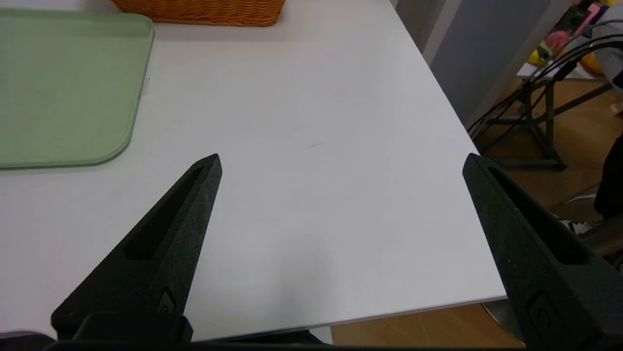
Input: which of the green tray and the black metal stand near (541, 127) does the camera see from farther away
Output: The black metal stand is further.
